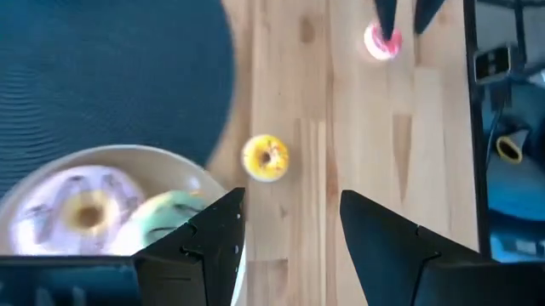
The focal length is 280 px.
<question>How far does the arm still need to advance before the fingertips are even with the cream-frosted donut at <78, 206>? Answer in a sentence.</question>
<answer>Projected onto the approach axis, the distance from the fingertips to the cream-frosted donut at <78, 206> comes to 0.094m.</answer>
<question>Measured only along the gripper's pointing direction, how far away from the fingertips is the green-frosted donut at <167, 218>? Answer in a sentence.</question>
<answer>The green-frosted donut at <167, 218> lies ahead of the gripper tips, along the gripper axis, by 0.094m.</answer>
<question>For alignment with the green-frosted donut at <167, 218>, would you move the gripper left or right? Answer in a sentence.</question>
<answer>The green-frosted donut at <167, 218> is positioned to the gripper's left.</answer>
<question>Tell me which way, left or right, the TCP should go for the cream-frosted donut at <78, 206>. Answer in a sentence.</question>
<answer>To bring the tool in line with the cream-frosted donut at <78, 206>, nudge it left.</answer>
